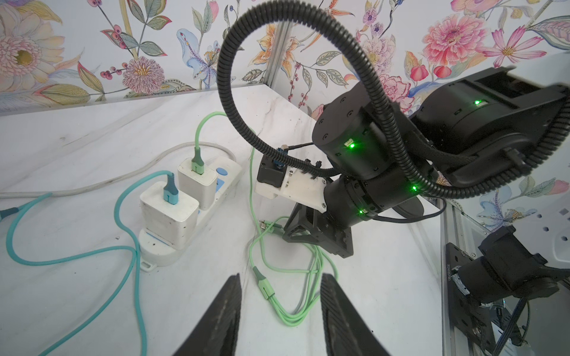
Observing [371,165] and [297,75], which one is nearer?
[371,165]

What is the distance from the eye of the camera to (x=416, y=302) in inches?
13.33

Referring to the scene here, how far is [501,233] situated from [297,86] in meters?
0.692

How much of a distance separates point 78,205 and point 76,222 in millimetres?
25

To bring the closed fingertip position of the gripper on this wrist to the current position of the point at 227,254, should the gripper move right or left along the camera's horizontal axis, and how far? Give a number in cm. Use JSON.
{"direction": "left", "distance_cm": 7.7}

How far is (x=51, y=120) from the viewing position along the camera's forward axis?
1.080 ft

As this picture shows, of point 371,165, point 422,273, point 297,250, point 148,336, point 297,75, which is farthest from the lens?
point 297,75

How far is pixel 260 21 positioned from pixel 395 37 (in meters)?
0.638

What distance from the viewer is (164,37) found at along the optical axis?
45.3 centimetres

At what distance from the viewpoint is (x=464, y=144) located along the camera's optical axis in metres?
0.157

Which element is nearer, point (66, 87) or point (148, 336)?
point (148, 336)

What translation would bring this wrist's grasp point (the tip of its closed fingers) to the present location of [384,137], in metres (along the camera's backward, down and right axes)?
(-0.068, -0.078, 0.083)

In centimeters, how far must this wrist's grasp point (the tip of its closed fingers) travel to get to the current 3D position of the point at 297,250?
24.2

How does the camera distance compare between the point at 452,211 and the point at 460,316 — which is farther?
the point at 452,211

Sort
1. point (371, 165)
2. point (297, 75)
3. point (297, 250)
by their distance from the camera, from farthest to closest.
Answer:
point (297, 75)
point (297, 250)
point (371, 165)

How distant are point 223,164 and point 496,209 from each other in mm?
765

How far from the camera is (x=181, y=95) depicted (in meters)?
0.509

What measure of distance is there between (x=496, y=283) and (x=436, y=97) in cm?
35.1

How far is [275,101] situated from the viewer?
0.693 meters

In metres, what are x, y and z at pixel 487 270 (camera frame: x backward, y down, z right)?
(-0.346, 0.158, 0.354)

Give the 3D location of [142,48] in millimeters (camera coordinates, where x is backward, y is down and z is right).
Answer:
(-431, -251, -302)

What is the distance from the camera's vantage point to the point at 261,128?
21.50 inches

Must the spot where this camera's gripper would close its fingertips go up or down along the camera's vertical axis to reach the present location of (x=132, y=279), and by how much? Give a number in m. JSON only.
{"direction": "down", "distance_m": 0.062}

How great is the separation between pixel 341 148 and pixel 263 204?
23.1cm

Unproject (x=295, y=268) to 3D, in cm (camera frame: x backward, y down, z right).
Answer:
(-30.5, 13.6, 2.0)

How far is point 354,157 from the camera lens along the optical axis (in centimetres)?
16.8

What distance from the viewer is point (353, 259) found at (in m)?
0.353
